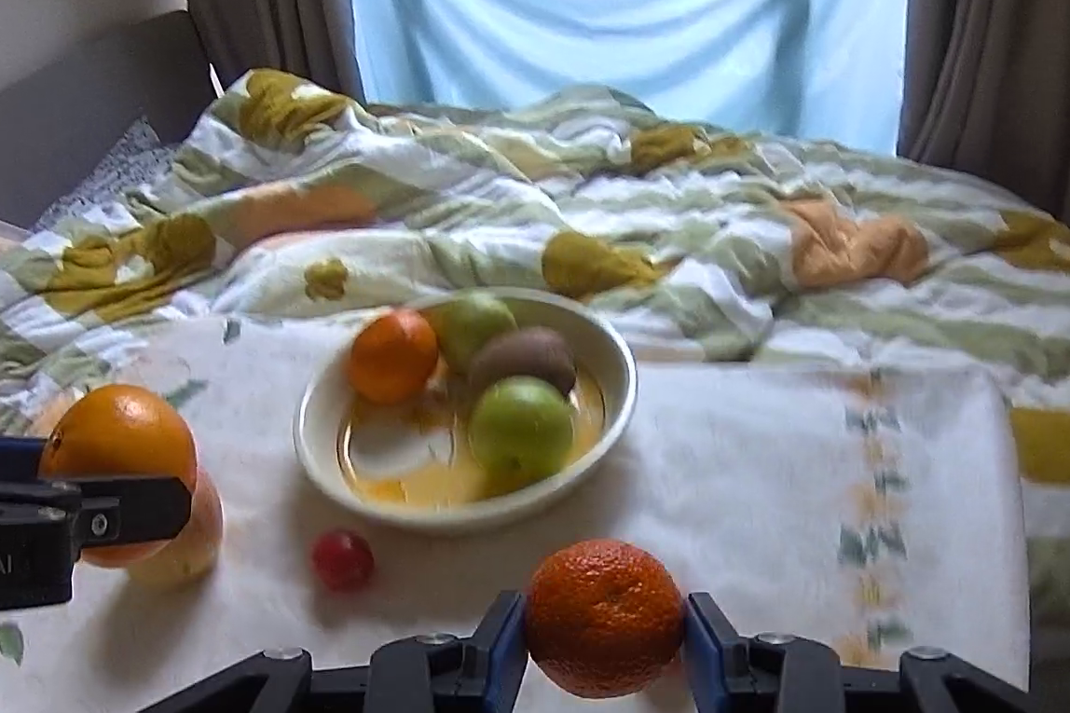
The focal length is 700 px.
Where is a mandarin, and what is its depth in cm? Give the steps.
Position in the image: (602, 625)
Edge pixels: (525, 618), (682, 618)
Span in pixels = 682 − 525 = 157 px
Actual span ≈ 3.0 cm
Distance from the camera = focal length × actual span ÷ span in pixels = 700 × 3.0 ÷ 157 = 13.4 cm
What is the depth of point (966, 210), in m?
0.94
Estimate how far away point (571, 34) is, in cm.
137.0
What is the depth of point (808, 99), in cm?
134.1
